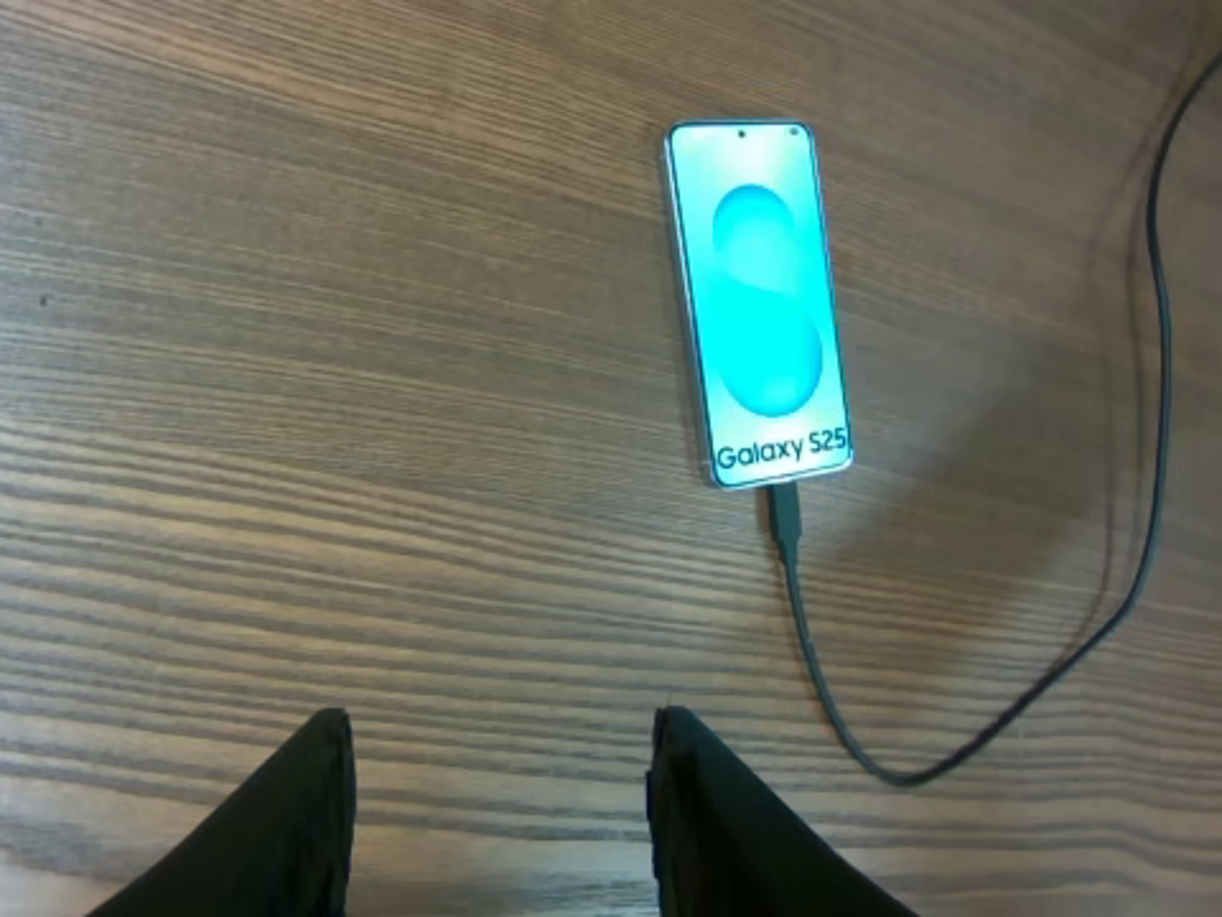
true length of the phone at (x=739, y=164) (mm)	145
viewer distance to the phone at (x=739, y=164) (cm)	33.0
